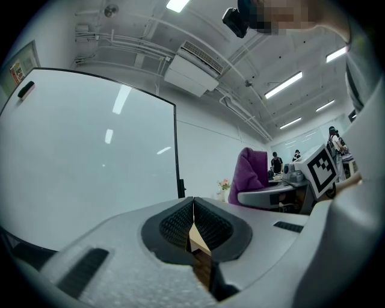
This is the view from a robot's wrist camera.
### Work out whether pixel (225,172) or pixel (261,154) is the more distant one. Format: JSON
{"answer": "pixel (225,172)"}

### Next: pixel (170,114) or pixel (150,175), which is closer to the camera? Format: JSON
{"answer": "pixel (150,175)"}

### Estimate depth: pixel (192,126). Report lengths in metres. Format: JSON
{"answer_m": 1.66}

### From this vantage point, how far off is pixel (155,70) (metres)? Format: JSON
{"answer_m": 1.40}

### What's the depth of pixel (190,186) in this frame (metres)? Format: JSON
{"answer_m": 1.27}

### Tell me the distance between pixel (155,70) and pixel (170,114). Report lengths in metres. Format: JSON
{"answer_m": 1.69}

